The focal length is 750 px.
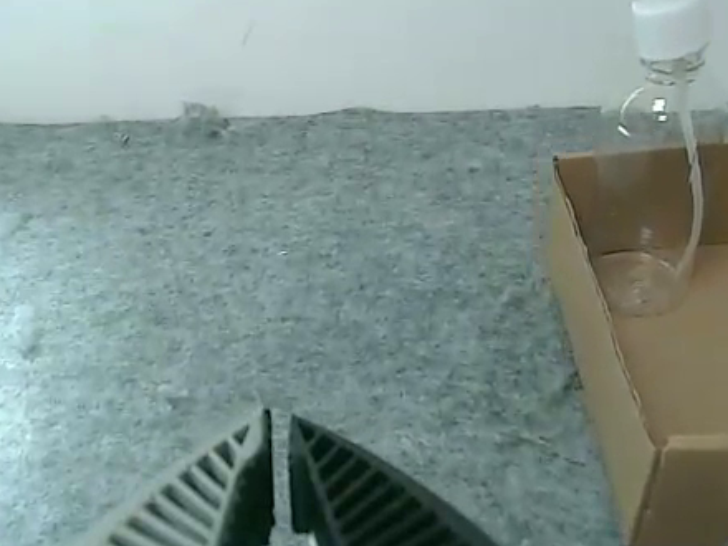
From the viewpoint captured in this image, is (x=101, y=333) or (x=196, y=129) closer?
(x=101, y=333)

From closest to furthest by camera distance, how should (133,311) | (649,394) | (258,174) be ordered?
(649,394) → (133,311) → (258,174)

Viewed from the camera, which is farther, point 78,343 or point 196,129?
point 196,129

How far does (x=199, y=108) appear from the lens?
62.2cm

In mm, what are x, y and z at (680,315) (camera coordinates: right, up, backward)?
(157, -21, -374)

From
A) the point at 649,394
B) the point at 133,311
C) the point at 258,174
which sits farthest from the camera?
the point at 258,174

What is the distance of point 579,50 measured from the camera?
1.788ft

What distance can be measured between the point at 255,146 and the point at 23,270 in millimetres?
184

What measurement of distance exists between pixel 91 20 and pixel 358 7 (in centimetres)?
21.1

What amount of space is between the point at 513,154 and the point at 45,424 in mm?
333

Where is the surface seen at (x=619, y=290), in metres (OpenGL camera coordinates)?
(0.128, -0.009, -0.377)

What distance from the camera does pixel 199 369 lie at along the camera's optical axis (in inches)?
14.99

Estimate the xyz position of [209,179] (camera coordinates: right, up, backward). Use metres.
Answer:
(-0.109, 0.065, -0.525)

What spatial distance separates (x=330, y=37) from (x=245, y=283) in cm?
23.2

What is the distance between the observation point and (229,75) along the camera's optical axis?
60.5 cm

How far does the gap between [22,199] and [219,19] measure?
0.199 metres

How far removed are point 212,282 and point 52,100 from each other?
0.303 meters

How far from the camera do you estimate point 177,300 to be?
16.92 inches

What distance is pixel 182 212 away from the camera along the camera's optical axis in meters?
0.496

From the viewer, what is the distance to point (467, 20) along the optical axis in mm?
547

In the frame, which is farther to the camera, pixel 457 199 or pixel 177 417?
pixel 457 199

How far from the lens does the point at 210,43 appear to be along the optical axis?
589 millimetres

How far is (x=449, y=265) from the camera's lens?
1.415ft
